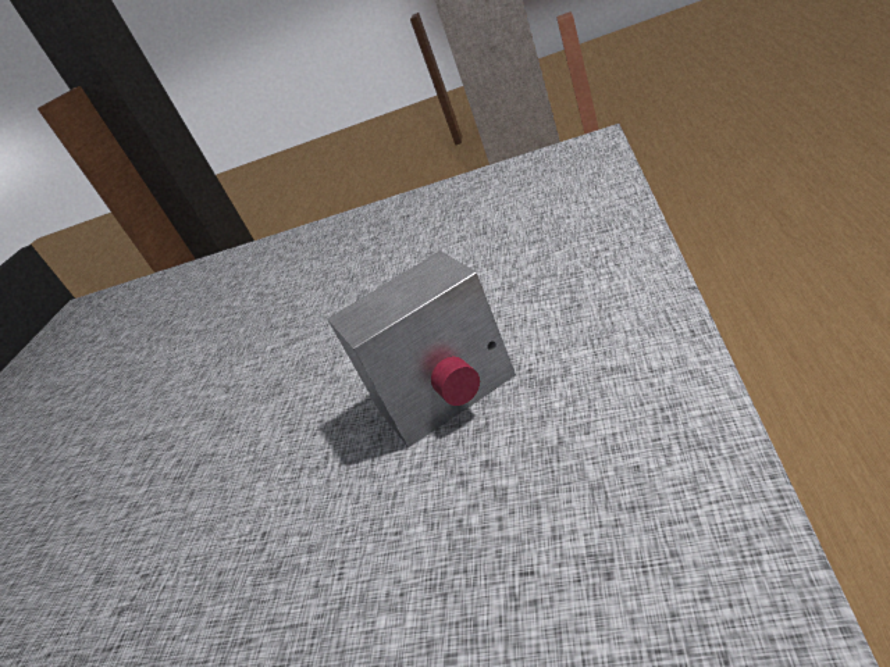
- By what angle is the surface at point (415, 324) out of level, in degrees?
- 90°
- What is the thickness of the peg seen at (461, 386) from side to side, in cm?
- 3 cm
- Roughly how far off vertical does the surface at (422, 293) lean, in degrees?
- 90°
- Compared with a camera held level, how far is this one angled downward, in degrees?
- 33°
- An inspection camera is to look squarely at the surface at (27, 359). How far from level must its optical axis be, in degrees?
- 90°
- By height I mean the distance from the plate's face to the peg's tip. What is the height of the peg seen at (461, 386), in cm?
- 2 cm
